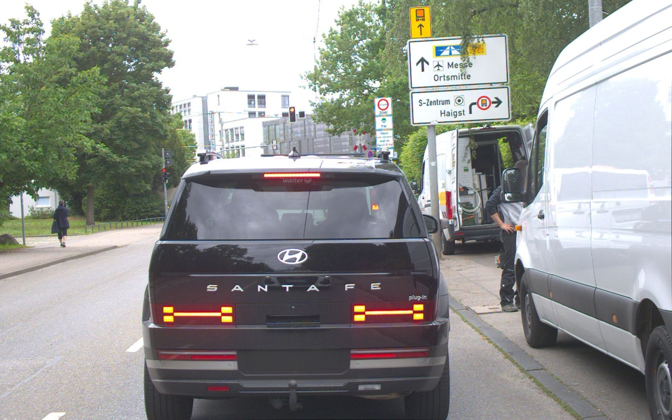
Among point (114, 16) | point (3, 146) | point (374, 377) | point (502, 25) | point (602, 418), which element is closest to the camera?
point (374, 377)

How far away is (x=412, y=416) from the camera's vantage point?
6.90m

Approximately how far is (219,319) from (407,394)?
44.8 inches

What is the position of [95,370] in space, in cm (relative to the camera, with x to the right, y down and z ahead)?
(-203, 139, 1021)

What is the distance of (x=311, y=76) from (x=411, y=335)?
57.5 metres

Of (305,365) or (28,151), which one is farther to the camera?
(28,151)

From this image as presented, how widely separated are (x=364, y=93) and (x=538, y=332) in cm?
5299

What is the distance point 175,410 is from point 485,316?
722 cm

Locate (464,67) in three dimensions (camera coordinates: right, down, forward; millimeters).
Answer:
(2623, -2749, 23949)

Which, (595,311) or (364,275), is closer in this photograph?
(364,275)

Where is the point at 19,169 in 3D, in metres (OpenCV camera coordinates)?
(-9.34, -1.07, 35.62)

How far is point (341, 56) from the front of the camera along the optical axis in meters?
64.8

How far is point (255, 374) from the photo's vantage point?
6.35 meters

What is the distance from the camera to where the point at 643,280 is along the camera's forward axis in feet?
22.5

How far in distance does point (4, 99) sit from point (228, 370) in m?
33.1

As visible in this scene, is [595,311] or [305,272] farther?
[595,311]

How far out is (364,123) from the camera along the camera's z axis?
6369cm

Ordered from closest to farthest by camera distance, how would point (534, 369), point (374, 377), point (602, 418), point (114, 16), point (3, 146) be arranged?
point (374, 377), point (602, 418), point (534, 369), point (3, 146), point (114, 16)

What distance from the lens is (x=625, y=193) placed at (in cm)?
731

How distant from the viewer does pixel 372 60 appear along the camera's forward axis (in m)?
65.4

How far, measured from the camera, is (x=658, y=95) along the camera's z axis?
6.62 m

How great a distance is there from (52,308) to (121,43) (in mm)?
44986

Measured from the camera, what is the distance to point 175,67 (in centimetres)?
6004
